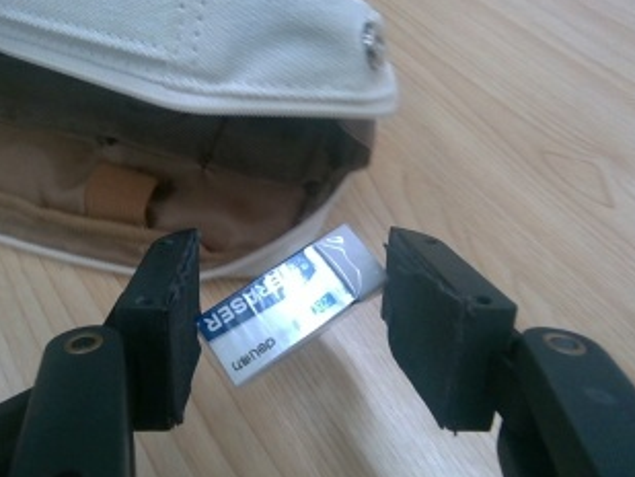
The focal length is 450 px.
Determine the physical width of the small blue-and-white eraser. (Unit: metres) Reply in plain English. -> Side to side, the width of the small blue-and-white eraser is about 0.015m.
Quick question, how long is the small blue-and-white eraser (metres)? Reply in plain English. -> The length of the small blue-and-white eraser is about 0.037m.
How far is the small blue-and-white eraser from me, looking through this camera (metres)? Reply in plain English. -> The camera depth at the small blue-and-white eraser is 0.086m.
